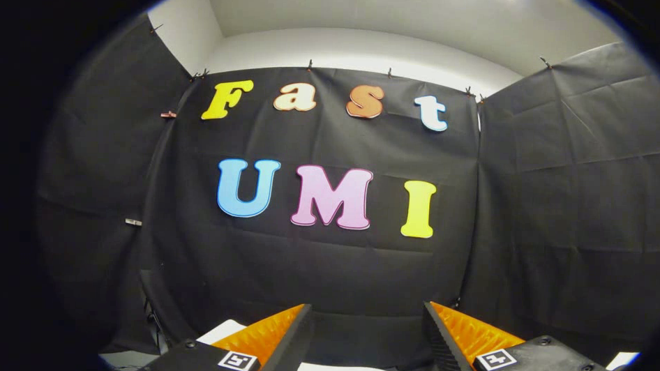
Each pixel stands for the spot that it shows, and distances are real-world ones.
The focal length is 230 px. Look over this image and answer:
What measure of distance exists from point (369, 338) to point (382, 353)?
5.62 inches

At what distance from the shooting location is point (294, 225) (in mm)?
983

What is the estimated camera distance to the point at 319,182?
1.04 metres

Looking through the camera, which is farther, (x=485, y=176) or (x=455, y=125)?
(x=455, y=125)

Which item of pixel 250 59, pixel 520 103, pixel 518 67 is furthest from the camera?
pixel 518 67

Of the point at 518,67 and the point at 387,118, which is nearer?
the point at 387,118

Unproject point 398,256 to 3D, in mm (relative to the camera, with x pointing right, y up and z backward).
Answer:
(306, -370, -953)

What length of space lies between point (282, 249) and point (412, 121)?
1.01m

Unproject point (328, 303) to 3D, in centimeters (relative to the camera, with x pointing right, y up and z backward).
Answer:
(-2.5, -58.7, -88.4)

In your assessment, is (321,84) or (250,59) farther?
(250,59)

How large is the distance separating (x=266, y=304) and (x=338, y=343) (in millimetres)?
399

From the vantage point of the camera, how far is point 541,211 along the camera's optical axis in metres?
0.64

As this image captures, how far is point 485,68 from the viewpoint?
1570mm

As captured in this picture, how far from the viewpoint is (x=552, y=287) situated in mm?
452

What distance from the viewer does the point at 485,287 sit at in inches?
31.47

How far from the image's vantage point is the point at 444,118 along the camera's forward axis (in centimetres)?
119.2

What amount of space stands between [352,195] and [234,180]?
0.57 metres

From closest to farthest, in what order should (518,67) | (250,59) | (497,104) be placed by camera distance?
(497,104) < (250,59) < (518,67)

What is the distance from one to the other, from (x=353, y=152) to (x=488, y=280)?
984 millimetres

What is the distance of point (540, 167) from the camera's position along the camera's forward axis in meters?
0.70

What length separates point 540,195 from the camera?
66.7cm

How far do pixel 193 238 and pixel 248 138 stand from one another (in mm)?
620

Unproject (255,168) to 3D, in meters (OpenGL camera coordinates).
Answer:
(-0.356, 0.099, -1.055)
